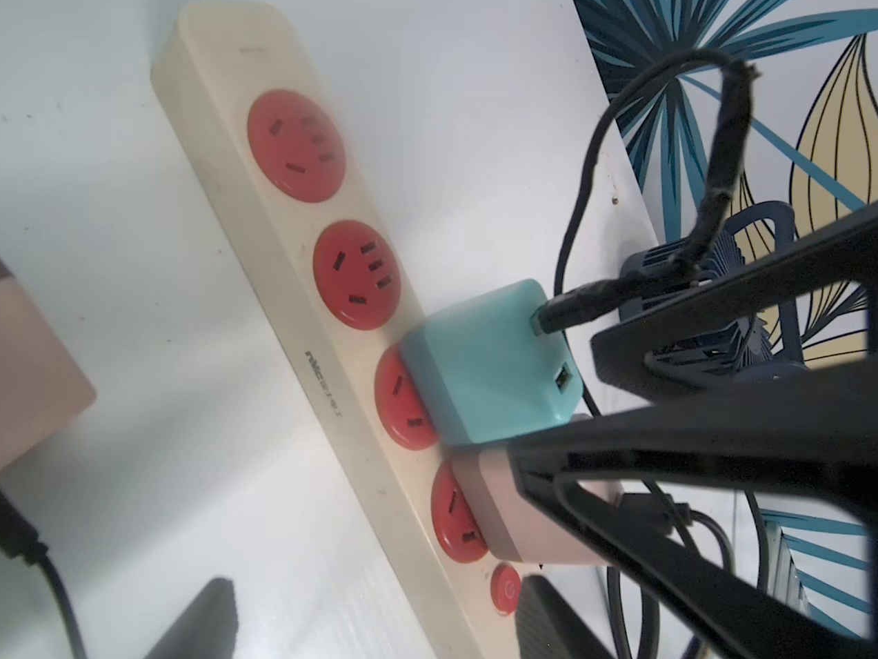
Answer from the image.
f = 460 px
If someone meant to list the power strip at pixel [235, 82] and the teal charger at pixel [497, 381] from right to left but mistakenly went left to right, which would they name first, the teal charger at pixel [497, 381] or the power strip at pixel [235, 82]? the power strip
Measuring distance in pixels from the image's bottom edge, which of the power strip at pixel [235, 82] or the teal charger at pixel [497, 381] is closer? the teal charger
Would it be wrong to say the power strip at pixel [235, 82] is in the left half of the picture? no
